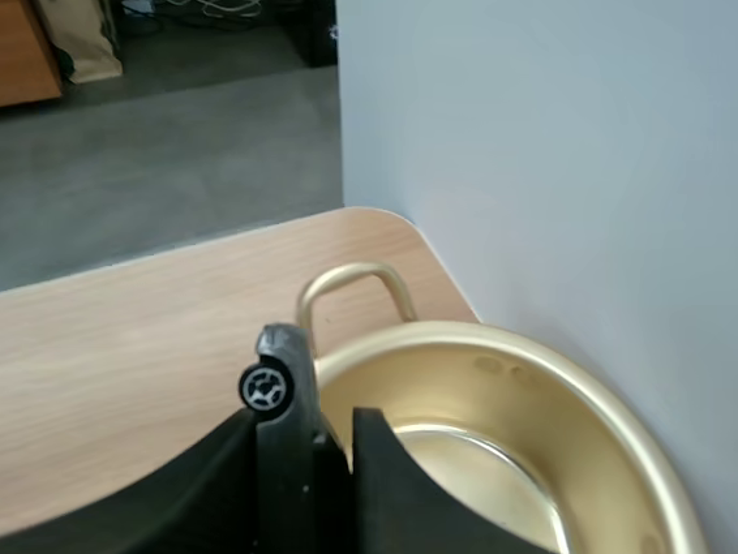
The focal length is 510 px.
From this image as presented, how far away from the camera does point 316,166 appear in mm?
1575

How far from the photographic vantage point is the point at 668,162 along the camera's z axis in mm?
166

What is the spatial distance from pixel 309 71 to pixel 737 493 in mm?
2033

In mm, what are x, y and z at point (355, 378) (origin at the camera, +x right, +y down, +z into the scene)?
(-6, 43, 214)

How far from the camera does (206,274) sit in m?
0.340

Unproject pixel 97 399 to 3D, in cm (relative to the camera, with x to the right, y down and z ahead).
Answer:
(-15.1, 6.8, 27.5)

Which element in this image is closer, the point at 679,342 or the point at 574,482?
the point at 679,342

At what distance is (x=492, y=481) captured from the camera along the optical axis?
0.242 metres

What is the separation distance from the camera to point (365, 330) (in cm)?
31.2

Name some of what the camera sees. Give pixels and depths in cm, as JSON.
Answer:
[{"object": "car", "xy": [282, 364], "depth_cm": 9.8}, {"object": "open pot", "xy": [507, 349], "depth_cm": 21.8}]

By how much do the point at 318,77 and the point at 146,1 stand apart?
786mm

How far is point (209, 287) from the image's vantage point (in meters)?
0.333

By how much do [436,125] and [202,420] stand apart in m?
0.217

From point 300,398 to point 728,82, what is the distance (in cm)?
14.4

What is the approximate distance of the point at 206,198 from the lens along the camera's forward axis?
1453mm

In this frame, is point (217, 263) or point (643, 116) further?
point (217, 263)

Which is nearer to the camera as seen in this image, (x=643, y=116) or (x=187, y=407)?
(x=643, y=116)

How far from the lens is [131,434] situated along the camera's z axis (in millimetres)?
262
